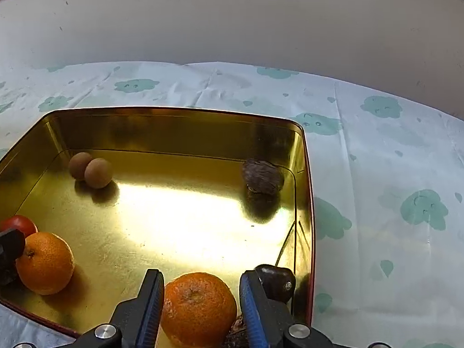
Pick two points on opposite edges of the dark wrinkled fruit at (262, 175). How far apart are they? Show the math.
Real span: about 2.5 cm
Opposite edges: (259, 192), (265, 161)
Span in the image = sqrt((265 - 259)^2 + (192 - 161)^2) = 32 px
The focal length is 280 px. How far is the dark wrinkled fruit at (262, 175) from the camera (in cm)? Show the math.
Depth = focal length * real span / span in the image = 280 * 2.5 / 32 = 21.9 cm
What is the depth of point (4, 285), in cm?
17.1
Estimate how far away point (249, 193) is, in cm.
22.0
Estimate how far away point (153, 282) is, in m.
0.105
